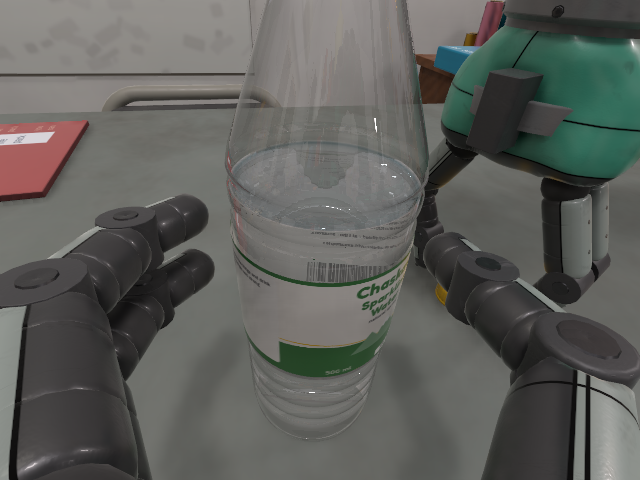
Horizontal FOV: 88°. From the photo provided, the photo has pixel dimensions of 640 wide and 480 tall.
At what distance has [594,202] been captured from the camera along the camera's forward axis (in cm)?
16.2

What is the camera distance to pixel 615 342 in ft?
0.240

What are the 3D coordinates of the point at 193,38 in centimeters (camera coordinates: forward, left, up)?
(107.9, 41.3, 65.8)

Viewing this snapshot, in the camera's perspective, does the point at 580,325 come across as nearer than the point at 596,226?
Yes

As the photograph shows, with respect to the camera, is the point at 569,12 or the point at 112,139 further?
the point at 112,139

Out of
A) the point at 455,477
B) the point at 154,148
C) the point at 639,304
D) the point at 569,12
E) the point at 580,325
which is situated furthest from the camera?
the point at 154,148

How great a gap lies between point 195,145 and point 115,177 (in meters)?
0.115

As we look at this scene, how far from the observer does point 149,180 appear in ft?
1.191

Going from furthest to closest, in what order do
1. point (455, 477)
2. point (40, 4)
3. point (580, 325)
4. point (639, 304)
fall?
point (40, 4)
point (639, 304)
point (455, 477)
point (580, 325)

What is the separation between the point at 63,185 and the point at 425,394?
392 mm

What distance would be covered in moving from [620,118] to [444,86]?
0.969m

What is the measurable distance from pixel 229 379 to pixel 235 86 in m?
0.639

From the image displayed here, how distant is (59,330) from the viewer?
0.055 meters

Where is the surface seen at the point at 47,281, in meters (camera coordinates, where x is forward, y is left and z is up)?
(0.066, 0.055, -0.008)

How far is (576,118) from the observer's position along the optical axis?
0.439 feet

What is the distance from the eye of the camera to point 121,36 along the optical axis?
1028mm

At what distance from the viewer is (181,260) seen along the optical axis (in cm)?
12.1

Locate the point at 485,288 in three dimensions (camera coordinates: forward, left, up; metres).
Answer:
(0.096, -0.048, -0.014)

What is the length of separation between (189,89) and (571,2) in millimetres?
673

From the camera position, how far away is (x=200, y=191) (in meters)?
0.350

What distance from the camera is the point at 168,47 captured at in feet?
3.531

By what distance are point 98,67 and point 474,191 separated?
1223mm

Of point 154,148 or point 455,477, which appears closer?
point 455,477
